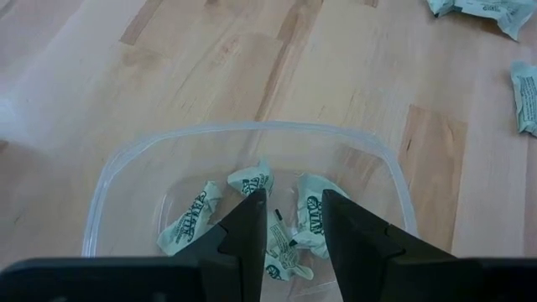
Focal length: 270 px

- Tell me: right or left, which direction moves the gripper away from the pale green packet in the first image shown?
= left
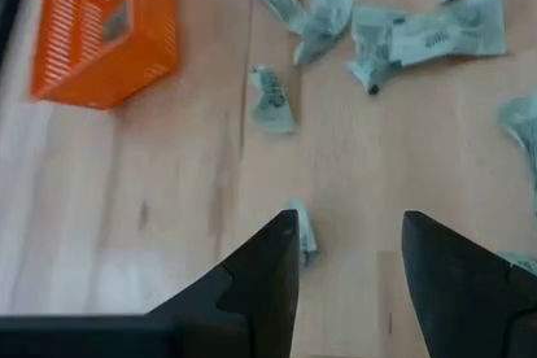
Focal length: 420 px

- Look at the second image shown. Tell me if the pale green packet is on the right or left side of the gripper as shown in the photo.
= right
